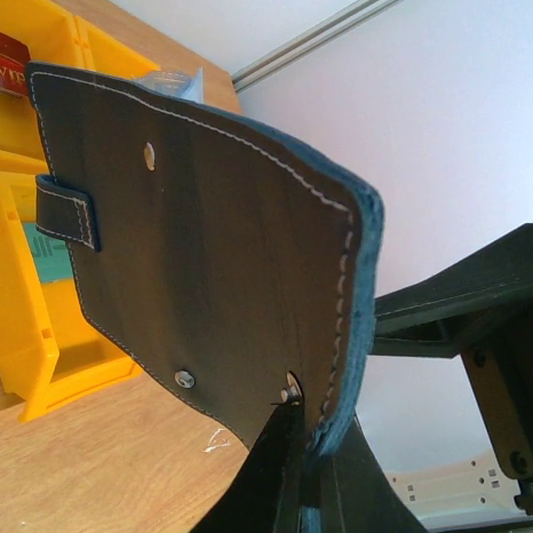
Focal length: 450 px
<question>How should the TCP move, along its own three axes, to reach the card holder at (209, 261)?
A) left 26 mm, down 24 mm and forward 32 mm
B) right 26 mm, up 24 mm and forward 32 mm
C) left 26 mm, up 24 mm and forward 32 mm
D) right 26 mm, down 24 mm and forward 32 mm</question>
<answer>C</answer>
